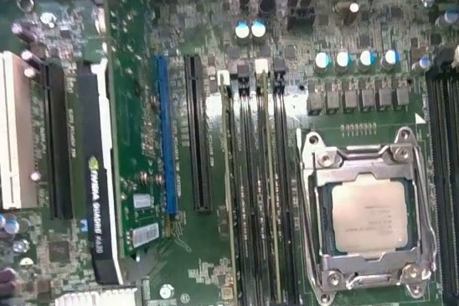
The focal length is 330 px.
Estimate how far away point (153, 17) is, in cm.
19.5
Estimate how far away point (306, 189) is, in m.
0.20
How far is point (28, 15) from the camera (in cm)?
19.4
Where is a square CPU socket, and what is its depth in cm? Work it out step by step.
Location: (368, 213)
Endpoints: (365, 176), (373, 251)
Size in the image = sqrt((373 - 365)^2 + (251 - 176)^2) = 75 px
Real size: about 4.4 cm
Distance from the camera = focal length * real size / size in the image = 330 * 4.4 / 75 = 19.4 cm
